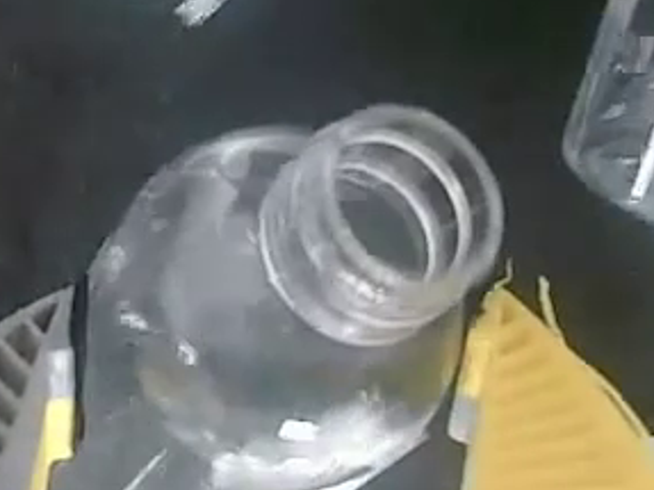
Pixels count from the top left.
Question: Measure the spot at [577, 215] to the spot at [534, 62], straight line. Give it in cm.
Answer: 3.3 cm

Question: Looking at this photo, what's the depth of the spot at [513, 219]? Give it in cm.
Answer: 19.8 cm

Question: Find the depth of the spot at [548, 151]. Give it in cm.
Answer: 19.0 cm

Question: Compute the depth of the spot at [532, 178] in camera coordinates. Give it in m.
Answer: 0.193 m

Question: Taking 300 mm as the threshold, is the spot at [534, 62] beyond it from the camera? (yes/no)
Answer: no

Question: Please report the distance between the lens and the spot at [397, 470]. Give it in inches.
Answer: 9.0 in

